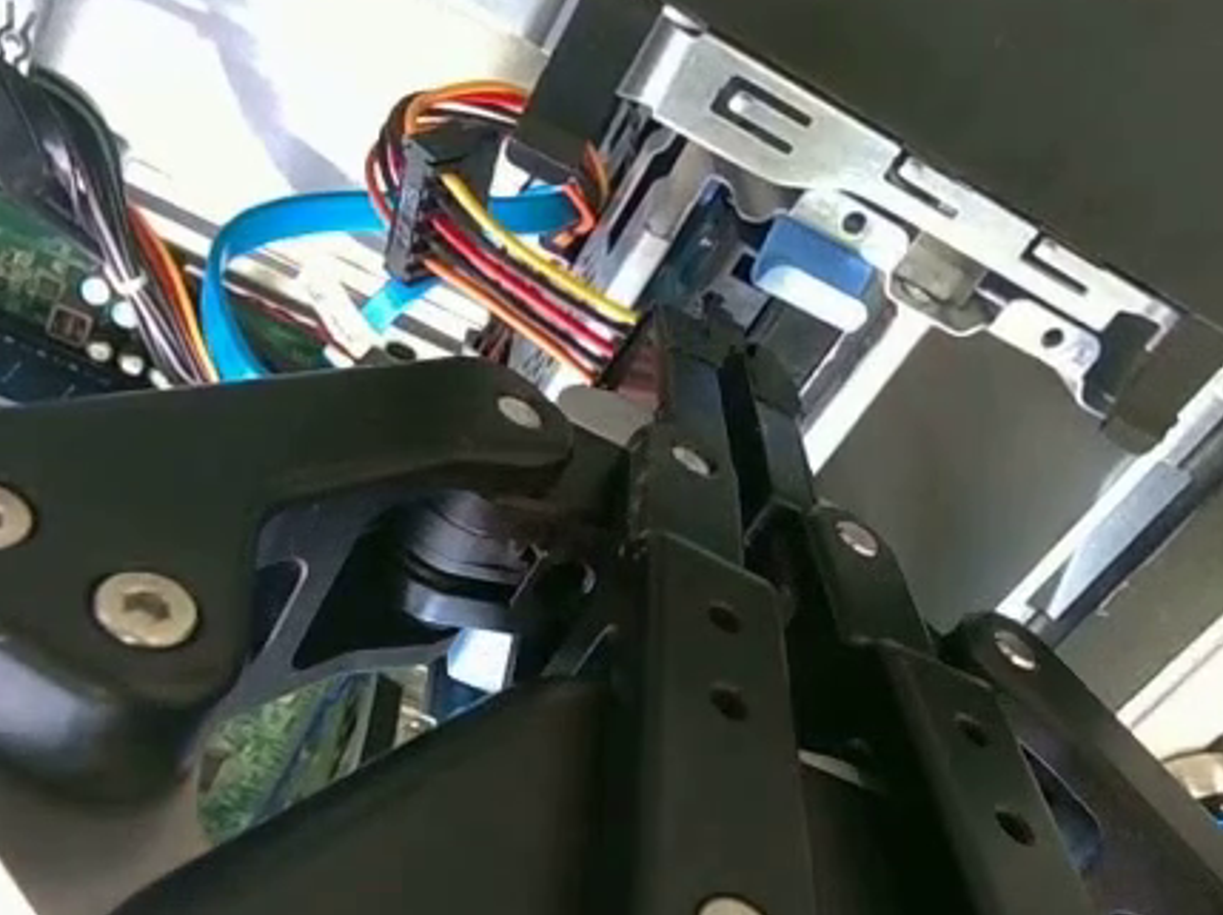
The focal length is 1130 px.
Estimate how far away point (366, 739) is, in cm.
33.8
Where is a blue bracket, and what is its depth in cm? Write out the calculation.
Position in the image: (816, 275)
Edges: (759, 243), (864, 301)
Apparent size = √((864 - 759)² + (301 - 243)²) = 120 px
Actual size ≈ 1.7 cm
Depth = focal length × actual size / apparent size = 1130 × 1.7 / 120 = 16.0 cm
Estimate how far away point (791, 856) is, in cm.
7.3
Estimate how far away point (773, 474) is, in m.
0.141
